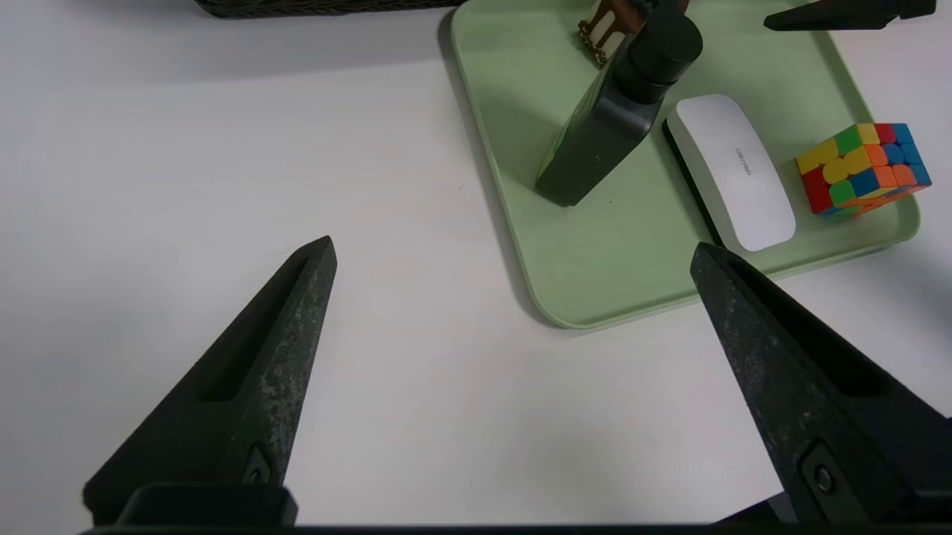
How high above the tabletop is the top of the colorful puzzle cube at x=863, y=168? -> about 58 mm
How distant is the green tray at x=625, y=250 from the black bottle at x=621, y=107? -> about 124 mm
